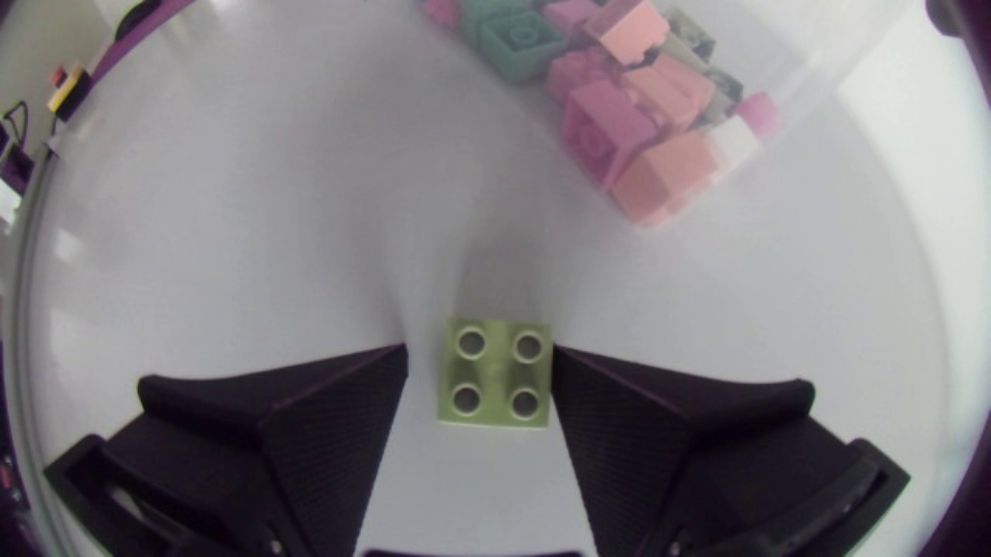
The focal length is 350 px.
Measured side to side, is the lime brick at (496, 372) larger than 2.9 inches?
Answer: No
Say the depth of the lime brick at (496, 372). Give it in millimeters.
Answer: 95
